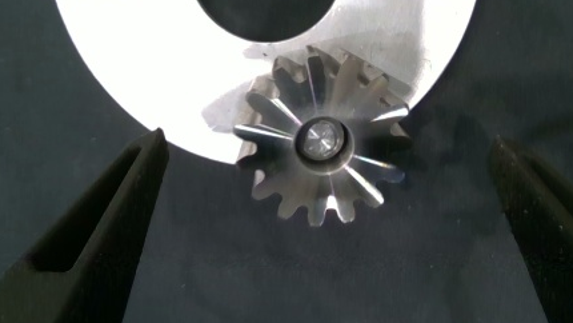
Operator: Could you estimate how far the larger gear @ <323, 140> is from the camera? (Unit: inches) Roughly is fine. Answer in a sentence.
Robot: The camera's distance to the larger gear @ <323, 140> comes out to 5 in.
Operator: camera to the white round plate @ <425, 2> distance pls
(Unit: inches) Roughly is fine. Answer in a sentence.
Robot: The white round plate @ <425, 2> lies at roughly 6 in from the camera.
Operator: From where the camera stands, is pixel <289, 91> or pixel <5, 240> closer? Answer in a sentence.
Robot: Between pixel <289, 91> and pixel <5, 240>, the one that comes first in depth is pixel <289, 91>.
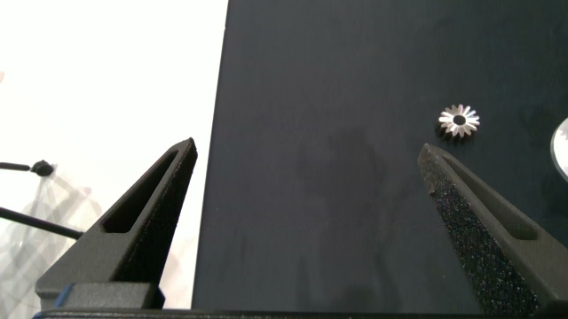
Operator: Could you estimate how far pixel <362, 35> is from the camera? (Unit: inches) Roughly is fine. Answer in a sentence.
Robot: The camera's distance to pixel <362, 35> comes out to 21 in.
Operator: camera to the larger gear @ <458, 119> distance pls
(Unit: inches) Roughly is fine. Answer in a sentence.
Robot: The larger gear @ <458, 119> lies at roughly 16 in from the camera.
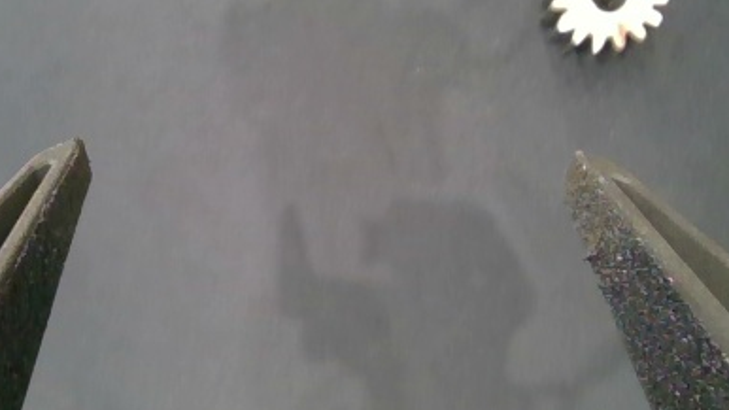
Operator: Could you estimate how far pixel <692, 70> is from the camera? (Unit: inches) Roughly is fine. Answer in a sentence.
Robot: The camera's distance to pixel <692, 70> comes out to 13 in.
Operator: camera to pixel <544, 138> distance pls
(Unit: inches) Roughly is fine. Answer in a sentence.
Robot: Pixel <544, 138> lies at roughly 13 in from the camera.
